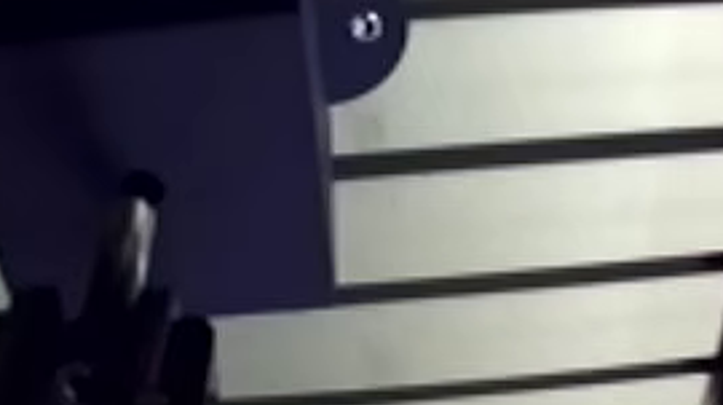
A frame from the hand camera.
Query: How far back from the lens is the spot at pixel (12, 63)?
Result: The camera is 18.7 cm from the spot at pixel (12, 63).
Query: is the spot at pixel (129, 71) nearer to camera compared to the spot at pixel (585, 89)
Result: Yep
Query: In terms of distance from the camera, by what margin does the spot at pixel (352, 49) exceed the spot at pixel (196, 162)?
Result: 4.7 cm more distance.
